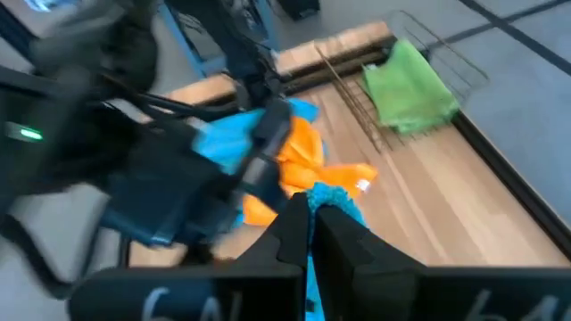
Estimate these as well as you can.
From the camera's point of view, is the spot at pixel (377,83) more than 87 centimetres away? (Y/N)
N.
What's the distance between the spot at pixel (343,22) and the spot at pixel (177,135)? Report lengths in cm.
Approx. 241.0 centimetres.
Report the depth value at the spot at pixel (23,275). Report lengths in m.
Approx. 1.661 metres.
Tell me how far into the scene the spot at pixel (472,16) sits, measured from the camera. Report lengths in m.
Approx. 2.036 metres.
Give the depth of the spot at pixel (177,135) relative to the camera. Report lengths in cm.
Approx. 14.4 centimetres.
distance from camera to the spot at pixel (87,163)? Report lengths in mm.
Approx. 167 millimetres.
